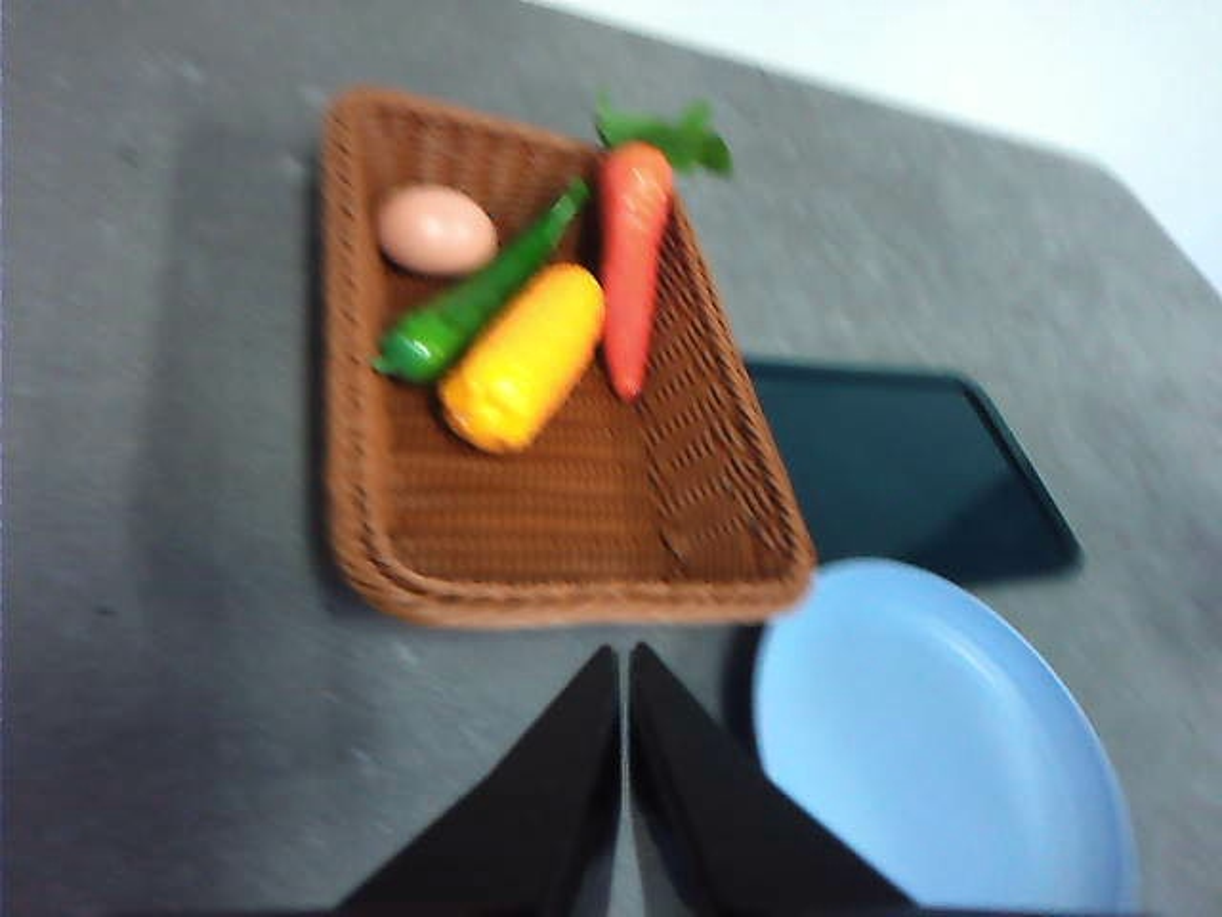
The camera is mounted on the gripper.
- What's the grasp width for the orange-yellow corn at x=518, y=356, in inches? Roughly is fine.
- 2 in
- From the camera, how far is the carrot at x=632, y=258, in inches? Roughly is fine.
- 18 in
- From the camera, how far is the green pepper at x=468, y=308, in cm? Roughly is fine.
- 41 cm
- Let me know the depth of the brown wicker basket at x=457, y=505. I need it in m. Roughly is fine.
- 0.38 m
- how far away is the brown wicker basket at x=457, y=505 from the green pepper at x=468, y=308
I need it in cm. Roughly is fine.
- 10 cm
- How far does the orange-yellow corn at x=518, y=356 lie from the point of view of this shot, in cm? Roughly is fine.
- 38 cm
